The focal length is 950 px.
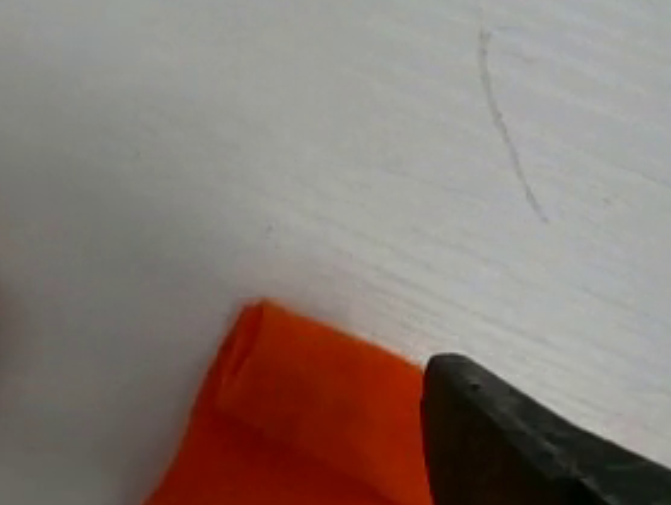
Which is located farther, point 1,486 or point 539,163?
point 539,163

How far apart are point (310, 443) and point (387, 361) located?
0.022 metres

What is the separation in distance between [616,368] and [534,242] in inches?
1.21

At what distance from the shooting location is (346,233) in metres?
0.191

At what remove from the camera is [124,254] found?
183 mm

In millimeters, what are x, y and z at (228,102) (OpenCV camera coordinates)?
(-22, -30, 188)

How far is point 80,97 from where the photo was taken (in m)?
0.182

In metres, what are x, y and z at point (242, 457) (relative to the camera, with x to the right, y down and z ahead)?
(-0.018, 0.040, 0.184)

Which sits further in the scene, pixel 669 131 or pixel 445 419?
pixel 669 131

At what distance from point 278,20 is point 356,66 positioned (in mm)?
18

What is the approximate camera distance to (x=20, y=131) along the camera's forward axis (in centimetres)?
18.0

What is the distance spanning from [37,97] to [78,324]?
45 millimetres

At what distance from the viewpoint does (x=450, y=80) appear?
7.72 inches

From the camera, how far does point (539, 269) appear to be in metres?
0.199

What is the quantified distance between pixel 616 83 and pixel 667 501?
128 mm

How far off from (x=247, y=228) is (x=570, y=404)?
0.245 ft

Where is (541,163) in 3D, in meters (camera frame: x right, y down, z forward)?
(0.041, -0.018, 0.199)

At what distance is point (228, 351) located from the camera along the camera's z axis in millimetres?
183

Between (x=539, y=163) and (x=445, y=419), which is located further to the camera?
(x=539, y=163)

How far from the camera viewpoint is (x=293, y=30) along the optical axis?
0.624ft

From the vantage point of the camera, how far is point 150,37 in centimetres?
18.5

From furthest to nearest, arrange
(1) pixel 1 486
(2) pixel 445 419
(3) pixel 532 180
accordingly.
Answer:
(3) pixel 532 180 > (1) pixel 1 486 > (2) pixel 445 419

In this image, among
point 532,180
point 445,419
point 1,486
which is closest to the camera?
point 445,419
